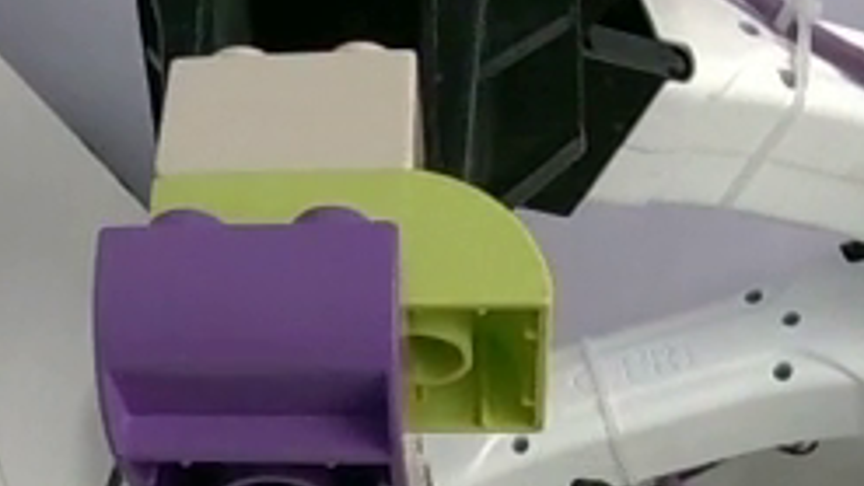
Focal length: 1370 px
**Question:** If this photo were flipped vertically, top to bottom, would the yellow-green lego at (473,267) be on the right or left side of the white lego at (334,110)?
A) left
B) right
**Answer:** B

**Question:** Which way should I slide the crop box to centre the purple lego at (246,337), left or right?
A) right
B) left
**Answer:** B

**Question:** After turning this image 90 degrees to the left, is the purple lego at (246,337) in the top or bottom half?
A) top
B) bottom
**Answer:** B

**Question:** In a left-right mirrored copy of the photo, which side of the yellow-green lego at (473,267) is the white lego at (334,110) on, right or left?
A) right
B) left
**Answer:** A

